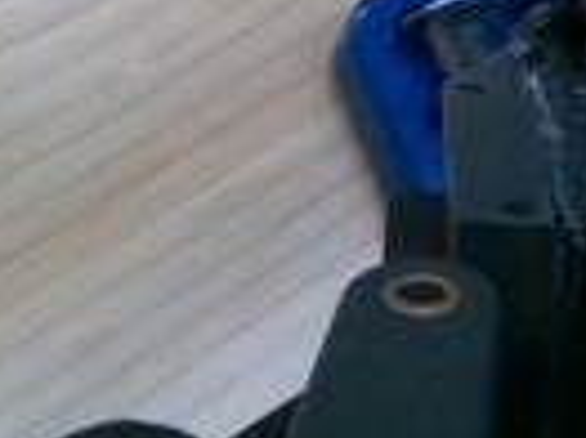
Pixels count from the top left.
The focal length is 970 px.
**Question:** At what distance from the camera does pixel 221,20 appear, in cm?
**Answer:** 14.1

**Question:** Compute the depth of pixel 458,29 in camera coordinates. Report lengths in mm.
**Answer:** 113

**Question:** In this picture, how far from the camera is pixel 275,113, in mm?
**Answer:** 133

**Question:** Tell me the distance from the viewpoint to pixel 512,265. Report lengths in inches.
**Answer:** 2.4

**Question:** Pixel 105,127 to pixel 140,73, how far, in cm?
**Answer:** 1.0

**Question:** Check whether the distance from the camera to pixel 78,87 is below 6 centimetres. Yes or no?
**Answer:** No.

